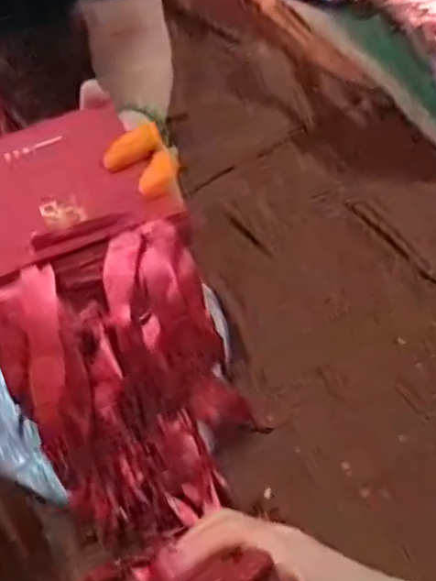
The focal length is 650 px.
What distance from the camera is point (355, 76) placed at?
2.527ft

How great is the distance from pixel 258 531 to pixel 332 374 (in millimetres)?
236

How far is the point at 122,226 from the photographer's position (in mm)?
391

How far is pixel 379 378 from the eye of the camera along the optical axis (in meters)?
0.55

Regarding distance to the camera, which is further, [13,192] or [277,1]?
[277,1]

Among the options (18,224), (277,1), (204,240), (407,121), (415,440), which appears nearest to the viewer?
(18,224)

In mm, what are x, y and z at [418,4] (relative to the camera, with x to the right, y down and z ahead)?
(238, -341, 758)

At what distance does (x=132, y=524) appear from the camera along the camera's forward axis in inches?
17.58

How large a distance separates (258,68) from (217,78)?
0.05 meters

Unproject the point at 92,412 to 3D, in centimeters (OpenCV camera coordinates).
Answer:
(-7.7, 7.3, 40.0)

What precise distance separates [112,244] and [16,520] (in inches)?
8.37

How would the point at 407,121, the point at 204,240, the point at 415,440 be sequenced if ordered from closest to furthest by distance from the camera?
the point at 415,440 < the point at 204,240 < the point at 407,121

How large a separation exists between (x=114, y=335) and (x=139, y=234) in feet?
0.21

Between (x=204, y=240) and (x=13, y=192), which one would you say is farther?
(x=204, y=240)

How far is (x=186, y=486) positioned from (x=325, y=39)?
60.0cm

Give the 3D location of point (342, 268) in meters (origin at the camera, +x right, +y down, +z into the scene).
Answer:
(0.115, -0.022, 0.613)

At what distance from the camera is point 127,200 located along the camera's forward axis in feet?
1.44

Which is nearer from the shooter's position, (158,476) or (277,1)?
(158,476)

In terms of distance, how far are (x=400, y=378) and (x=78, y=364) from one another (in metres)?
0.28

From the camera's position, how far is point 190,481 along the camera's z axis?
446 mm

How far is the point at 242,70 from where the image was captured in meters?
0.79

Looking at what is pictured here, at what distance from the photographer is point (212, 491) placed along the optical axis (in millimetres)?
457

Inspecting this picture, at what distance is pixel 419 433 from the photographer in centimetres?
52.1
